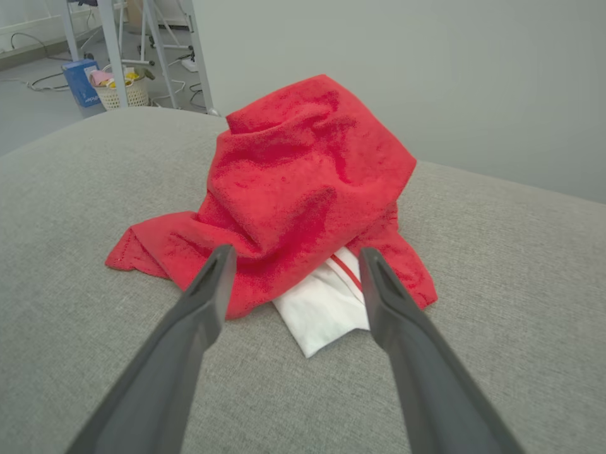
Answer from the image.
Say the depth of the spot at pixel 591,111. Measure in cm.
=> 43.1 centimetres
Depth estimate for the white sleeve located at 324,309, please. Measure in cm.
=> 19.7 centimetres
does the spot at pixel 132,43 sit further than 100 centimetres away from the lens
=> Yep
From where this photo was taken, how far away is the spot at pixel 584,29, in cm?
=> 38.3 centimetres
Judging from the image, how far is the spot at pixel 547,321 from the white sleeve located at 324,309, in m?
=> 0.149 metres
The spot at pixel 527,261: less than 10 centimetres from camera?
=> Nope
